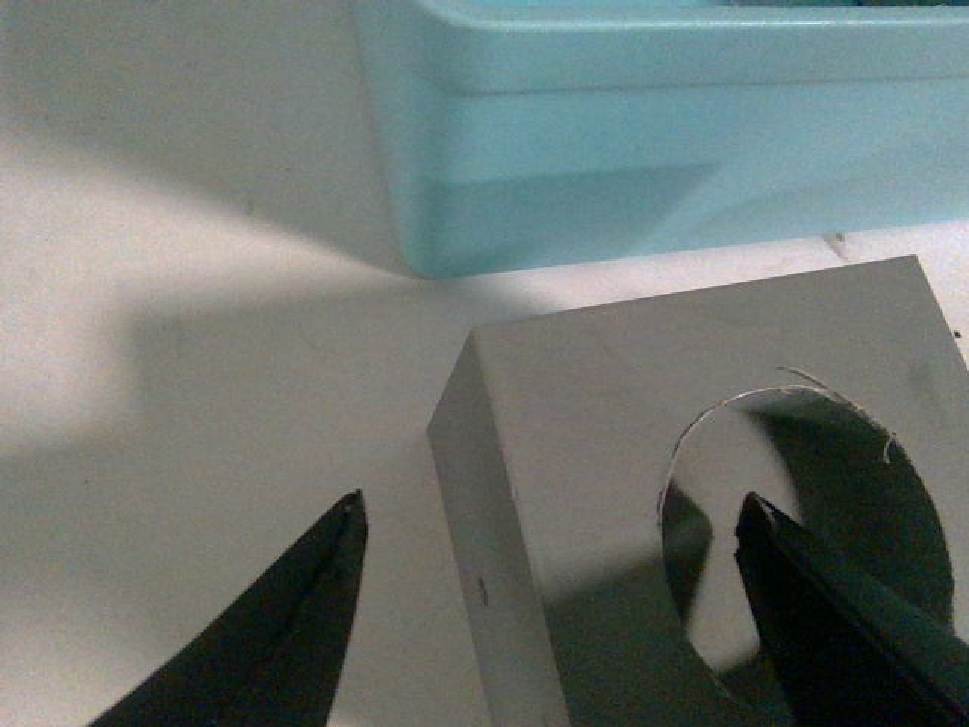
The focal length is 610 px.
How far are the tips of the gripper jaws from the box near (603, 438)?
My estimate: 1.9 centimeters.
